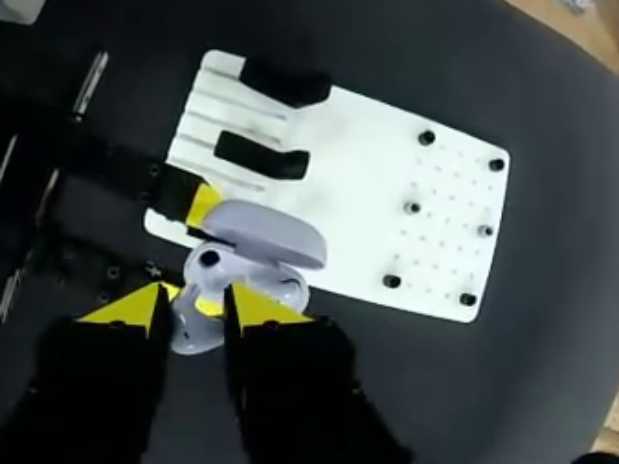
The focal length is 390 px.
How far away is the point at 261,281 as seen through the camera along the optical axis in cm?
15.1

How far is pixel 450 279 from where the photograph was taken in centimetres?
32.3

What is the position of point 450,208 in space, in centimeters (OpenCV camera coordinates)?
(12.3, -1.5, 32.3)

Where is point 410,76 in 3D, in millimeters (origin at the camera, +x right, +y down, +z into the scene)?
(97, -133, 323)

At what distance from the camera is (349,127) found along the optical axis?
12.03 inches

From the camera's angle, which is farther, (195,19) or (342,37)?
(342,37)

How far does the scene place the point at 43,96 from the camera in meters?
0.264

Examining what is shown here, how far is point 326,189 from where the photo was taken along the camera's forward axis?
0.989 ft

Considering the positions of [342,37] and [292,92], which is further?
[342,37]

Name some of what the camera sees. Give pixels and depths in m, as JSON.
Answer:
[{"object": "open case", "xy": [259, 239], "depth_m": 0.137}]

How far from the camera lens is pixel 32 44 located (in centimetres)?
25.9

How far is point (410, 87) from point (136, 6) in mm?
259

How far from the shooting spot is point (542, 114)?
1.158 ft

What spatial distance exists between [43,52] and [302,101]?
0.241 metres

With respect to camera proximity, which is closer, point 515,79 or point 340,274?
point 340,274

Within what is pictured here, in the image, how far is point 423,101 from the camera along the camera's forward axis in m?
0.325

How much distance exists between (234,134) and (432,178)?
0.559ft

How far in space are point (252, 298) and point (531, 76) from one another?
398 mm
